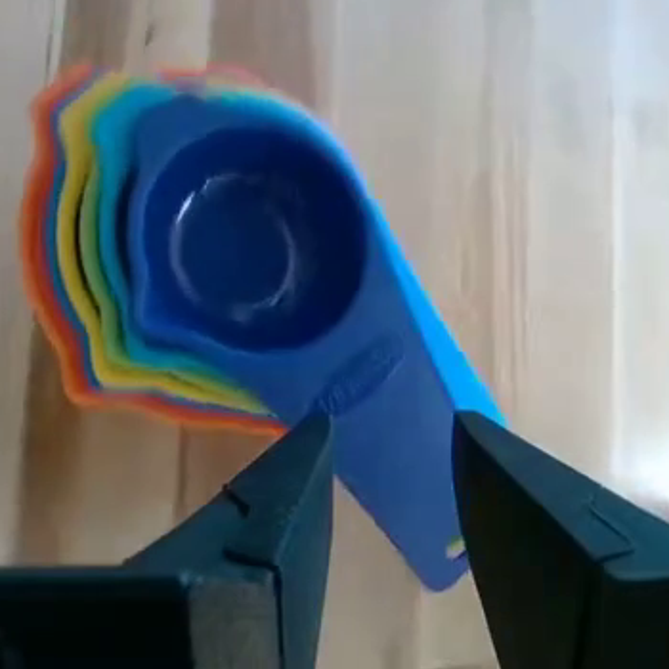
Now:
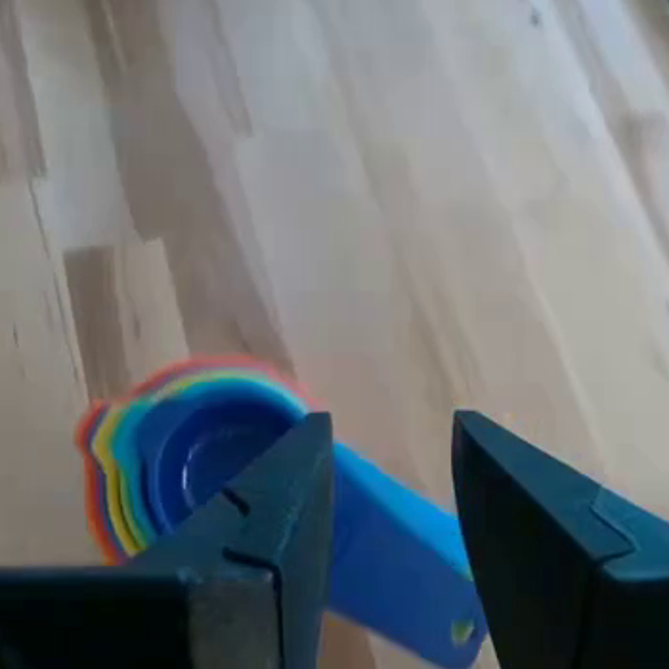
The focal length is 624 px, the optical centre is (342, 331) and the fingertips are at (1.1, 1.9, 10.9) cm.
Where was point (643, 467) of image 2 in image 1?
[649, 434]
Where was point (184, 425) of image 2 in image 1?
[205, 142]
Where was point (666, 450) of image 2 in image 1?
out of view
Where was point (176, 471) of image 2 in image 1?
[176, 199]
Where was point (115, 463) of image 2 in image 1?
[89, 152]
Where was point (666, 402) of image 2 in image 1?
out of view
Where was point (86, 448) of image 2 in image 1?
[49, 121]
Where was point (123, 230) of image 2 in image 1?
out of view
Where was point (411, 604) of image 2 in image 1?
[414, 495]
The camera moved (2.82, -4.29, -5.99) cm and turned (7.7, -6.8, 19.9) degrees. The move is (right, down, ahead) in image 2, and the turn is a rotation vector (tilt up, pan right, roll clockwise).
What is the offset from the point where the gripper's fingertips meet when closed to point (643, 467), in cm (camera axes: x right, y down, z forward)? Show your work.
In image 1: (649, 434)
Lens distortion: small
Without the rotation = (649, 434) rotated by (-7.7, 6.8, -19.9) degrees = (788, 395)
Shift in x = 788 - 643 = 145 px
Pixels from centre = 788 - 342 = 446 px
Depth = (focal length * move right - pixels from centre * move ahead) / shift = (624 * 2.82 - 446 * (-5.99)) / 145 = (1759.68 - (-2671.54)) / 145 = 4431.22 / 145 = 30.6 cm
Right of the camera = (x - centre x) * depth / focal length = (643 - 342) * 30.6 / 624 = 14.8 cm
Down from the camera = (y - centre y) * depth / focal length = (467 - 331) * 30.6 / 624 = 6.7 cm
Offset = (right, down, depth) - fingertips = (14.8, 6.7, 30.6) - (1.1, 1.9, 10.9) = (13.7, 4.8, 19.7) cm
Between the fingers? no
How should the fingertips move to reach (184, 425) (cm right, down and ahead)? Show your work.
In image 1: (205, 142)
Lens distortion: small
Without the rotation = (205, 142) rotated by (-7.7, 6.8, -19.9) degrees = (243, 274)
Shift in y = 274 - 425 = -151 px
Pixels from centre = 274 - 331 = -57 px
Depth = (focal length * move down - pixels from centre * move ahead) / shift = (624 * (-4.29) - (-57) * (-5.99)) / (-151) = (-2676.96 - 341.43) / (-151) = -3018.39 / (-151) = 20.0 cm
Right of the camera = (x - centre x) * depth / focal length = (184 - 342) * 20.0 / 624 = -5.1 cm
Down from the camera = (y - centre y) * depth / focal length = (425 - 331) * 20.0 / 624 = 3.0 cm
Offset = (right, down, depth) - fingertips = (-5.1, 3.0, 20.0) - (1.1, 1.9, 10.9) = (-6.2, 1.1, 9.1) cm
Between the fingers? no
